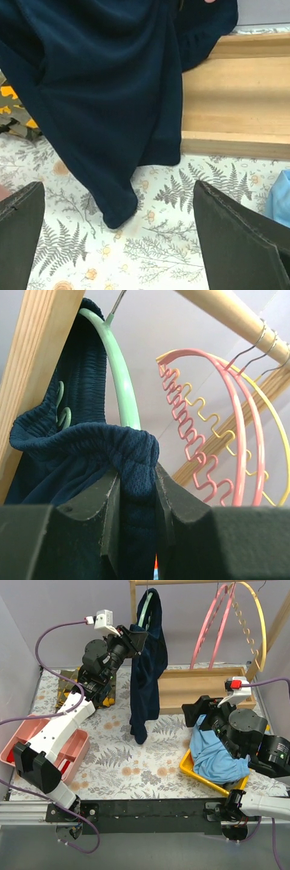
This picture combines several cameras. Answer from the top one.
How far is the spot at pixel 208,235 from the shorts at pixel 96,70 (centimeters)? 27.3 cm
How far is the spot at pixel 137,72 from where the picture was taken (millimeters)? Looks like 436 mm.
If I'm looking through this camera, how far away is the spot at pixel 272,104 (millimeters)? That's 593 mm.
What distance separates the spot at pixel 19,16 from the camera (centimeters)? The camera is 27.3 cm from the spot at pixel 19,16.
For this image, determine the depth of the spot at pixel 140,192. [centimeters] The camera is 57.5 cm from the spot at pixel 140,192.
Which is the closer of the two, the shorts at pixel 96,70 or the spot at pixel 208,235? Pretty sure it's the spot at pixel 208,235.
